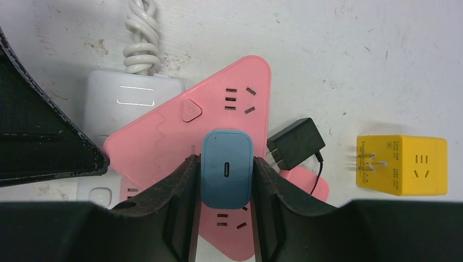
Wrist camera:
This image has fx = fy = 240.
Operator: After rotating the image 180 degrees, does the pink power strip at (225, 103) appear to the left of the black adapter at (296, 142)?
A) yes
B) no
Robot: B)
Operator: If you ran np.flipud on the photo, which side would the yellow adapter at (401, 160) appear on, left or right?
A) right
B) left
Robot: A)
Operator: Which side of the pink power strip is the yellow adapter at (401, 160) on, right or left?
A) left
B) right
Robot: B)
